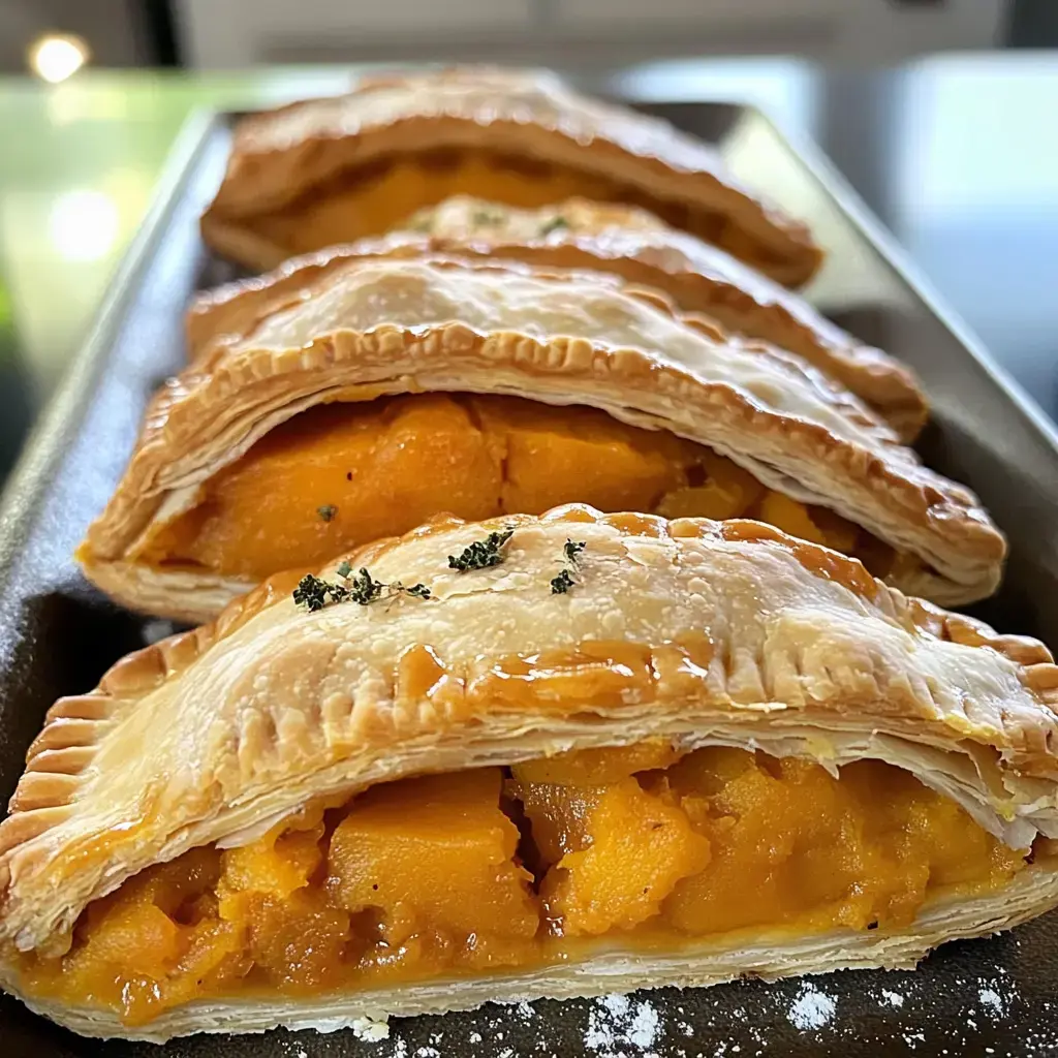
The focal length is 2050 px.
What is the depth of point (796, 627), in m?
0.27
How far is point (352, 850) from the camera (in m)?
0.27
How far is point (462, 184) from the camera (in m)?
0.46
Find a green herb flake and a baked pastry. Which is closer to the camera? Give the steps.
Green herb flake: pixel (352, 589), depth ≈ 28.0 cm
Baked pastry: pixel (498, 435), depth ≈ 31.7 cm
Comparison: 28.0 < 31.7
Closer to the camera: green herb flake
